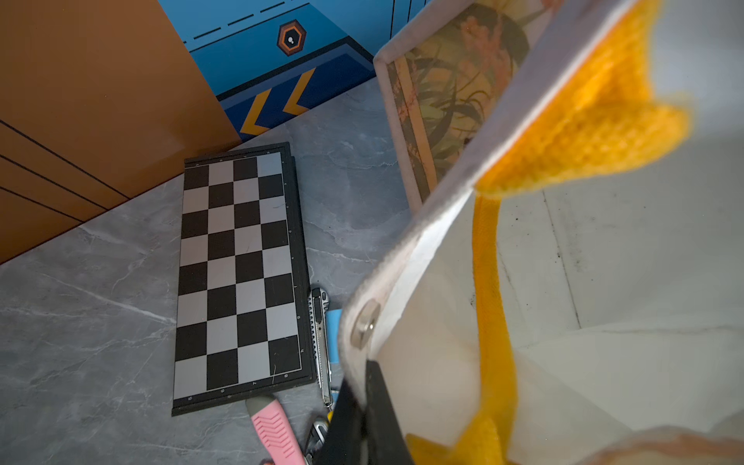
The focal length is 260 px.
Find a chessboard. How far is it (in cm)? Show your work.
Position in the image: (244, 344)
Opposite edges: (229, 151), (243, 398)
Span in pixels = √((243 - 229)² + (398 - 151)²) = 247 px
Physical span ≈ 31.4 cm
Depth = focal length × physical span / span in pixels = 260 × 31.4 / 247 = 33.1 cm
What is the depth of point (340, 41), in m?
0.439
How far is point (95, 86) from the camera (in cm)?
30.3
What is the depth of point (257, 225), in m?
0.359
